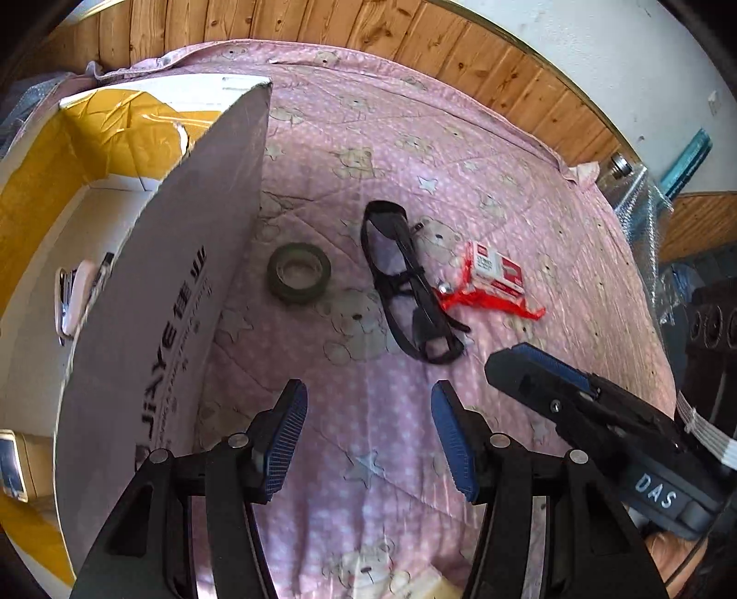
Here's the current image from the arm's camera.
the surface at 213,208–the surface at 388,339 distance: 0.149 meters
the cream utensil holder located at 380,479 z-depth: can't see any cream utensil holder
camera range to the surface at 374,143: 0.312 meters
larger camera distance the white cardboard box located at 153,294 or the surface at 525,430: the surface at 525,430
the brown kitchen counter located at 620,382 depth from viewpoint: no brown kitchen counter in this image
